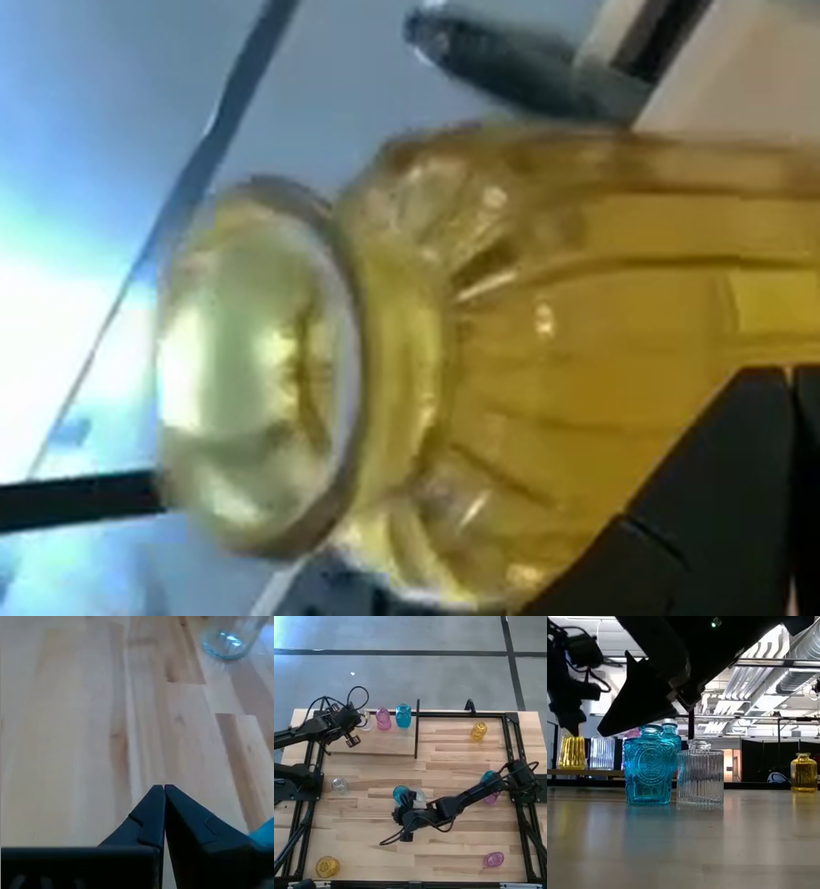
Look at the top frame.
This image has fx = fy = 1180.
**how far away is the yellow vase @ (538, 398) from the camera in this shot
A) 18.0cm B) 12.0cm C) 7.9cm**
B

**For this image, determine the depth of the point at (16, 318).
A) 400.9cm B) 150.5cm C) 654.5cm D) 245.6cm**
D

**Report the depth value at the point at (224, 489).
A) 12.5cm B) 6.1cm**
A

**Camera-to-point at (129, 290) range?
A) 217.4cm B) 122.3cm C) 68.8cm D) 386.4cm**
A

**Of the two, the point at (35, 107) and the point at (158, 227), which is closest to the camera?
A) the point at (35, 107) B) the point at (158, 227)**
B

**the depth at the point at (220, 413)?
A) 6.3cm B) 12.5cm**
B

